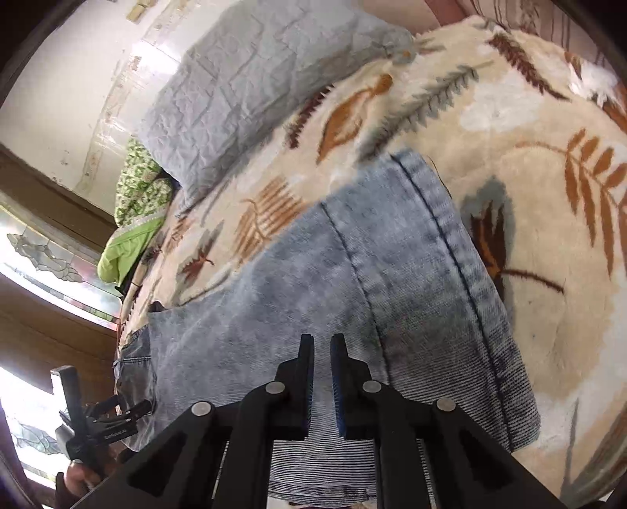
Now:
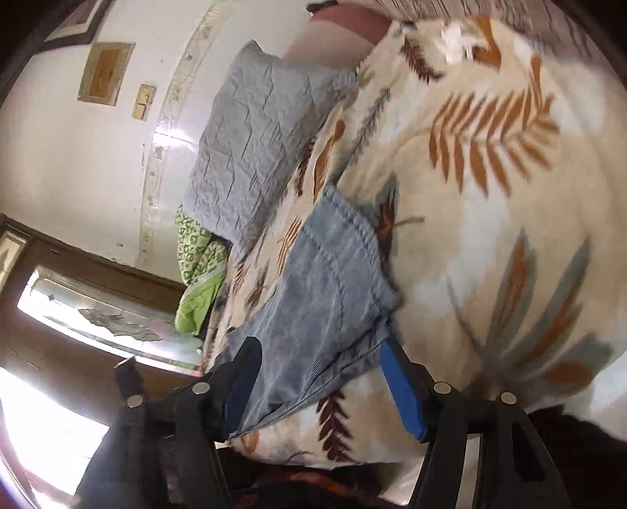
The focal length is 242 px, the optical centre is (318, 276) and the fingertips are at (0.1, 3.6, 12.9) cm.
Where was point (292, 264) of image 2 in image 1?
[281, 261]
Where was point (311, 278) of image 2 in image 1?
[314, 302]
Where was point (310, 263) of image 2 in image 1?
[319, 274]
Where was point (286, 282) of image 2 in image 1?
[257, 286]
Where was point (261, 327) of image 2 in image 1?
[195, 336]
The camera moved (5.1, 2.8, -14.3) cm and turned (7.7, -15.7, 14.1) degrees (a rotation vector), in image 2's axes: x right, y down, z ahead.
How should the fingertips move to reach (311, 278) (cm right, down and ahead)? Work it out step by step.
In image 1: (314, 302)
Lens distortion: small
Without the rotation = (314, 302) rotated by (-7.7, 15.7, -14.1) degrees = (393, 329)
Shift in x = 393 - 311 = 82 px
Pixels from centre = 393 - 318 = 75 px
Depth = (focal length × move right - pixels from centre × move ahead) / shift = (242 × 5.1 - 75 × (-14.3)) / 82 = (1234.2 - (-1072.5)) / 82 = 2306.7 / 82 = 28.1 cm
Right of the camera = (x - centre x) × depth / focal length = (311 - 318) × 28.1 / 242 = -0.8 cm
Down from the camera = (y - centre y) × depth / focal length = (278 - 276) × 28.1 / 242 = 0.2 cm
From the fingertips = (right, down, depth) - fingertips = (-0.8, 0.2, 28.1) - (0.1, 3.6, 12.9) = (-0.9, -3.4, 15.2) cm
Between the fingers? no
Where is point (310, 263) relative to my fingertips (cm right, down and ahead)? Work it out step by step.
In image 1: (319, 274)
Lens distortion: small
Without the rotation = (319, 274) rotated by (-7.7, 15.7, -14.1) degrees = (390, 298)
Shift in x = 390 - 310 = 80 px
Pixels from centre = 390 - 318 = 72 px
Depth = (focal length × move right - pixels from centre × move ahead) / shift = (242 × 5.1 - 72 × (-14.3)) / 80 = (1234.2 - (-1029.6)) / 80 = 2263.8 / 80 = 28.3 cm
Right of the camera = (x - centre x) × depth / focal length = (310 - 318) × 28.3 / 242 = -0.9 cm
Down from the camera = (y - centre y) × depth / focal length = (263 - 276) × 28.3 / 242 = -1.5 cm
From the fingertips = (right, down, depth) - fingertips = (-0.9, -1.5, 28.3) - (0.1, 3.6, 12.9) = (-1.0, -5.1, 15.4) cm
Between the fingers? no
